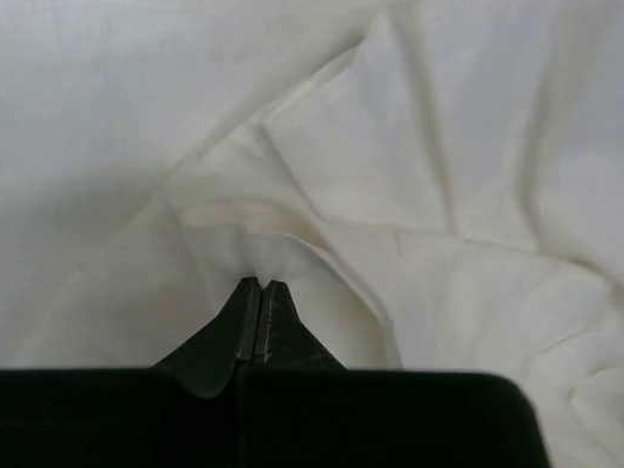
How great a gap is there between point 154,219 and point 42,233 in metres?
0.042

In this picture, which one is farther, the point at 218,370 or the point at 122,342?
the point at 122,342

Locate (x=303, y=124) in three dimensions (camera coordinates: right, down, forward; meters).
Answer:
(-0.003, -0.043, 0.184)

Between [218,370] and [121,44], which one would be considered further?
[121,44]

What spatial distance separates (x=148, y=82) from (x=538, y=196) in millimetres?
181

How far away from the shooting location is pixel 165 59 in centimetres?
17.1

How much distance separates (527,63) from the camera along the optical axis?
201 mm

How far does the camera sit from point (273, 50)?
0.597 feet

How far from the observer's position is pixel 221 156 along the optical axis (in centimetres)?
18.7

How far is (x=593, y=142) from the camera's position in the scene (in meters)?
0.227

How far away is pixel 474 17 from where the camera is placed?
0.189 m

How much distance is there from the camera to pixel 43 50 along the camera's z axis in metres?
0.157

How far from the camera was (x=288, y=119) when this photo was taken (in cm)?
18.3

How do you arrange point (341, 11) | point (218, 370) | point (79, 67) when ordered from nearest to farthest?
point (218, 370) < point (79, 67) < point (341, 11)

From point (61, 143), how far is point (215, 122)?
0.188 ft

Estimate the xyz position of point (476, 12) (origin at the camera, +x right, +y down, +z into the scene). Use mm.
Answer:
(65, -88, 189)

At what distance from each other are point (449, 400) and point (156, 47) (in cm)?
17.1

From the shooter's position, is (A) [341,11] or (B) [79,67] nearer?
(B) [79,67]

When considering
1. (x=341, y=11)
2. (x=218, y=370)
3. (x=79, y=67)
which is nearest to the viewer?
(x=218, y=370)

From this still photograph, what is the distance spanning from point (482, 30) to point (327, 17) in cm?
6.2

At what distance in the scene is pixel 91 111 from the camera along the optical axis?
166 millimetres

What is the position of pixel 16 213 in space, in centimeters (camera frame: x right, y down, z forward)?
(-10.9, -0.8, 16.5)

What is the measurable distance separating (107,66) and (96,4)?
0.021 metres
